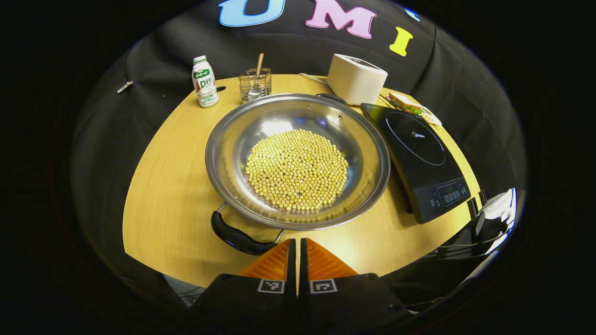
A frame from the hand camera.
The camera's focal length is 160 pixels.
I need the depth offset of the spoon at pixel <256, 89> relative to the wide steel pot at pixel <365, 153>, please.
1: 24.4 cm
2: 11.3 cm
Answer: 2
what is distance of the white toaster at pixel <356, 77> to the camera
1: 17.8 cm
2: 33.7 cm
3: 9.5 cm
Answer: 2
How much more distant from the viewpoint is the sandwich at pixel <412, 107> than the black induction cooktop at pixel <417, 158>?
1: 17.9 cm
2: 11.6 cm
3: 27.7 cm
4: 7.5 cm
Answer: 1
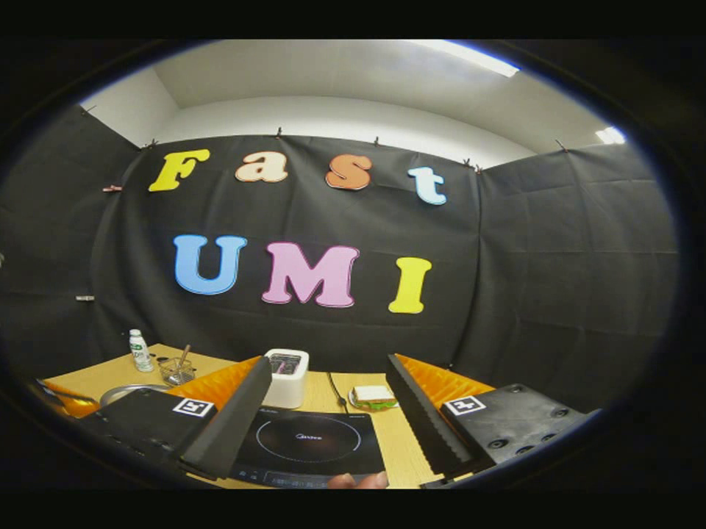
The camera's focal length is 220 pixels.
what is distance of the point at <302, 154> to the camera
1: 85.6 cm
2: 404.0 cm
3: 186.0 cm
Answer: 1
